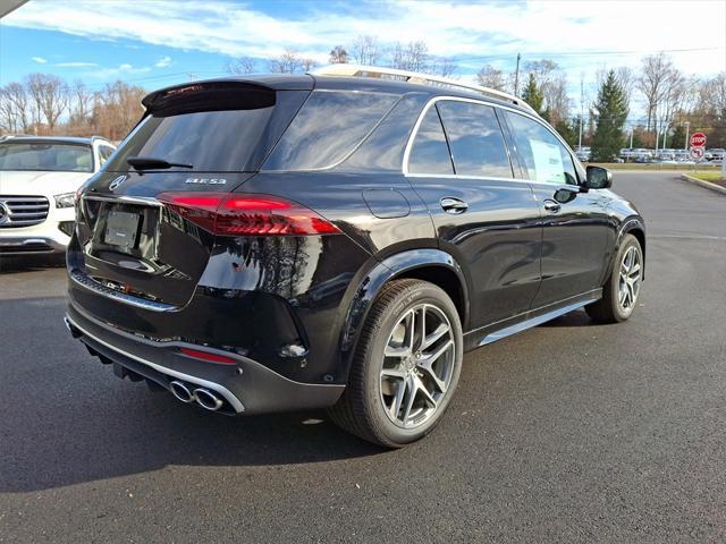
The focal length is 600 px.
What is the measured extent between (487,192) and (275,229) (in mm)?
1549

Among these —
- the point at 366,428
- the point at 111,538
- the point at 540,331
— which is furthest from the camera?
the point at 540,331

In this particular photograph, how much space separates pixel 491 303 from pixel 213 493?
187 centimetres

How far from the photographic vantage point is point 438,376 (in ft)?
10.5

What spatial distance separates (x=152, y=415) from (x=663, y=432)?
9.16ft

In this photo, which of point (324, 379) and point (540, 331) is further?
point (540, 331)

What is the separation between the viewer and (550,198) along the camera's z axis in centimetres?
408

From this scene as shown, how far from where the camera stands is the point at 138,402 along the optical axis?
352cm

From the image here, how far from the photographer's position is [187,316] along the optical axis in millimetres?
2506

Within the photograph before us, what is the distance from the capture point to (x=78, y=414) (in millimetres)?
3367

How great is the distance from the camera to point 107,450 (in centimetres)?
295

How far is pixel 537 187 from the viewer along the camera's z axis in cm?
401

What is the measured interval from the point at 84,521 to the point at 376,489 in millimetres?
1207

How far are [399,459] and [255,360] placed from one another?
3.08 feet

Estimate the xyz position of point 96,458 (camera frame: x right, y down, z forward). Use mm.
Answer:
(-1284, 901, 2873)

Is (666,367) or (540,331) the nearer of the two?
(666,367)

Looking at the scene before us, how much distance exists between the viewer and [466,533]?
234 centimetres

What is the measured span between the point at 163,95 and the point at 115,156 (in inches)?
17.6

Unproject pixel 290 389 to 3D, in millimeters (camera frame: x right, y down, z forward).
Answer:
(-308, 503, 2549)

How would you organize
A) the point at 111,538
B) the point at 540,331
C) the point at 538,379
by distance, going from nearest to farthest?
1. the point at 111,538
2. the point at 538,379
3. the point at 540,331

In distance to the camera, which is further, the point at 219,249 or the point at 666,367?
the point at 666,367

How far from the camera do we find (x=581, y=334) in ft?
16.3

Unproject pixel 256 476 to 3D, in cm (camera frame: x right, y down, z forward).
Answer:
(-49, 94, 275)
